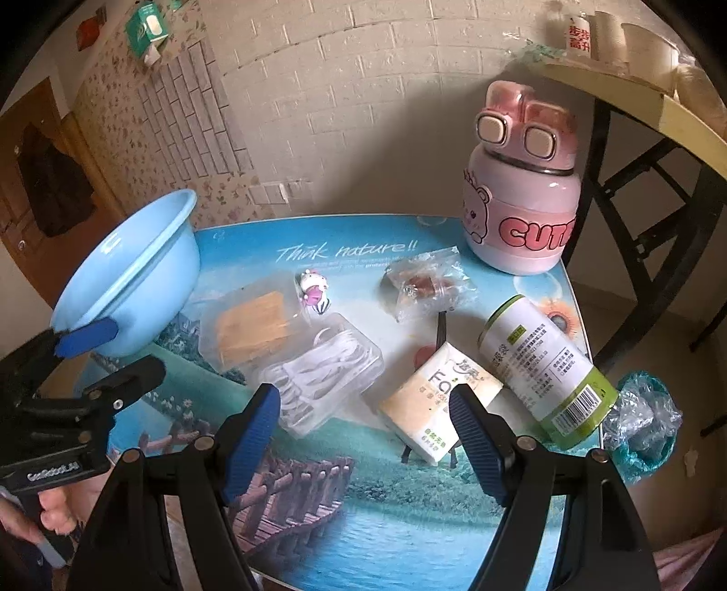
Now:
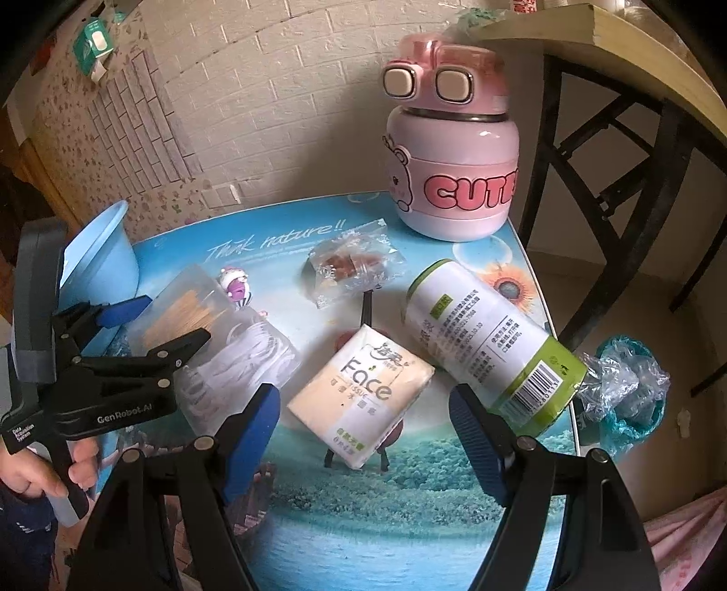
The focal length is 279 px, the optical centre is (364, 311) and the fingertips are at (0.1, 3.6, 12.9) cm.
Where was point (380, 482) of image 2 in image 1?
[448, 477]
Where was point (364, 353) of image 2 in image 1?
[448, 367]
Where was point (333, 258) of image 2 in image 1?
[415, 278]
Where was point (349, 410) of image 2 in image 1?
[435, 413]
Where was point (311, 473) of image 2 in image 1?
[388, 468]
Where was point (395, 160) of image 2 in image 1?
[475, 196]
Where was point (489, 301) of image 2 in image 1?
[553, 334]
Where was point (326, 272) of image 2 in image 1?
[409, 291]
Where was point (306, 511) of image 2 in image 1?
[381, 501]
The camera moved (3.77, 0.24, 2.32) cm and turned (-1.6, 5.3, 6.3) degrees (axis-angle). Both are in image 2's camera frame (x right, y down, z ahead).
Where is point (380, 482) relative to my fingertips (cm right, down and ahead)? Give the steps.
Same point in image 1: (448, 477)
Lens distortion: too large to triangulate
Depth by eye: about 11.8 cm
Right of the camera: about 0.8 cm
Down from the camera: about 8.3 cm
Offset = (right, down, depth) - fingertips = (0.8, 8.3, 11.8) - (0.1, 3.6, 12.9) = (0.7, 4.7, -1.1) cm
Between the fingers? no
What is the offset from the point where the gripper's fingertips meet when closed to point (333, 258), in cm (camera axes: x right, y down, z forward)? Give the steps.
Same point in image 1: (415, 278)
Lens distortion: small
With the camera's turn undone = (415, 278) rotated by (1.6, -5.3, -6.3) degrees = (385, 267)
Shift in x = 385 - 333 = 52 px
Pixels from centre = 385 - 364 = 21 px
Depth = (focal length * move right - pixels from centre * move ahead) / shift = (279 * 3.77 - 21 * 2.32) / 52 = (1051.83 - 48.72) / 52 = 1003.11 / 52 = 19.3 cm
Right of the camera = (x - centre x) * depth / focal length = (333 - 364) * 19.3 / 279 = -2.1 cm
Down from the camera = (y - centre y) * depth / focal length = (258 - 311) * 19.3 / 279 = -3.7 cm
Offset = (right, down, depth) - fingertips = (-2.1, -3.7, 19.3) - (0.1, 3.6, 12.9) = (-2.2, -7.3, 6.4) cm
Between the fingers? no
